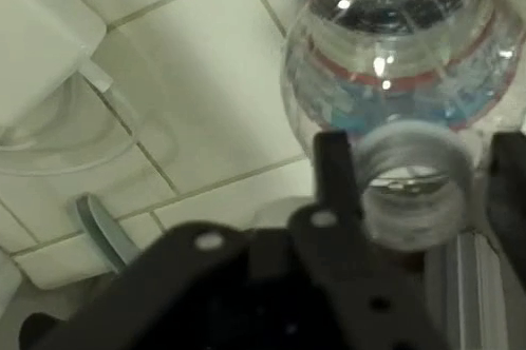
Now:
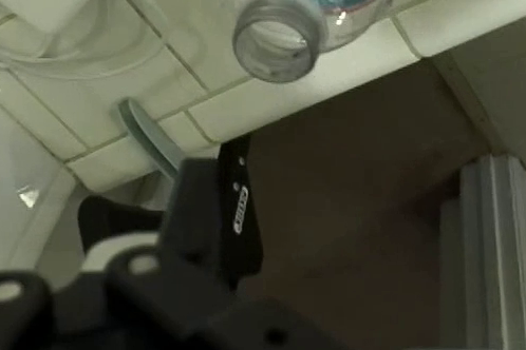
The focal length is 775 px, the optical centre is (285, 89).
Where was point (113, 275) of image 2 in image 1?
on the gripper
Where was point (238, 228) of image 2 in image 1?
hidden
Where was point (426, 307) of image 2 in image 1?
out of view
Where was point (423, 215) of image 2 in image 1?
hidden
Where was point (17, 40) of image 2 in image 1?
out of view
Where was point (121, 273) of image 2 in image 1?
on the gripper
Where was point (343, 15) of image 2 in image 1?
moved
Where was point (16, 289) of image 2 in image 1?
on the gripper
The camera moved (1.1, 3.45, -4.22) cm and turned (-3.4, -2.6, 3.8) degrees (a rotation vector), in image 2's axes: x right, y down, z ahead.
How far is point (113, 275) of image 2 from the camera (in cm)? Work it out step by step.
Same point in image 1: it moves with the camera, so can't triangulate
Depth ≈ 11.1 cm
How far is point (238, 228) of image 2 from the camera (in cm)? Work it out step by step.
Same point in image 1: hidden, so can't triangulate
Depth ≈ 51.2 cm
